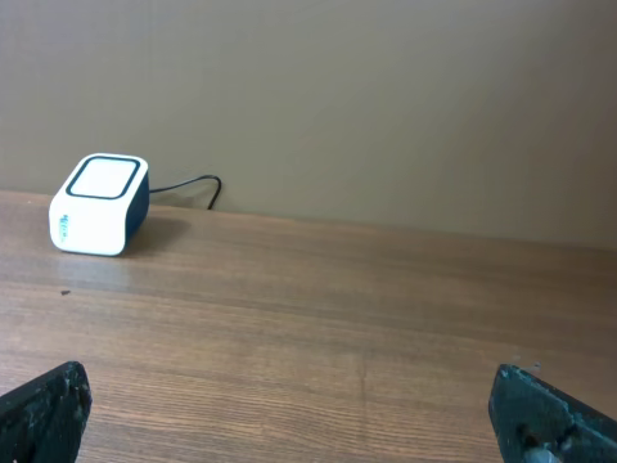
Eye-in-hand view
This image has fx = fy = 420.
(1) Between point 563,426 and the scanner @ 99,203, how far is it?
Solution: 48.7 cm.
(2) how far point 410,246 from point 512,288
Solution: 13.9 cm.
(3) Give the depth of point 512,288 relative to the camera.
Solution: 51.8 cm.
